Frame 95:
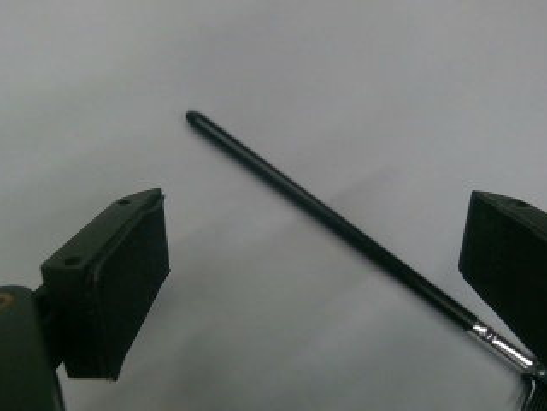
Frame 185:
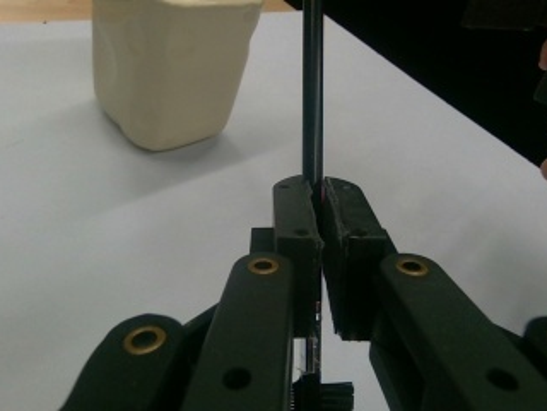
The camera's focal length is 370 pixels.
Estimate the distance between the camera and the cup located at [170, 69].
I'd estimate 0.210 meters.
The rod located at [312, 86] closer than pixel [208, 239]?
Yes.
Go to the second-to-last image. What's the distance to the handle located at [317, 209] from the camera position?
Roughly 0.123 meters from the viewpoint.
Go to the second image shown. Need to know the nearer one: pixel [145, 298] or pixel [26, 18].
Pixel [145, 298] is in front.
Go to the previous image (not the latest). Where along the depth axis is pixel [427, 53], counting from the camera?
Pixel [427, 53] sits about 0.145 meters away.
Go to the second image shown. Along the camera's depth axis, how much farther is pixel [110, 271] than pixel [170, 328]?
Depth difference is 0.136 meters.
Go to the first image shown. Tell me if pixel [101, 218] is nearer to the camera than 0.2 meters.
Yes.
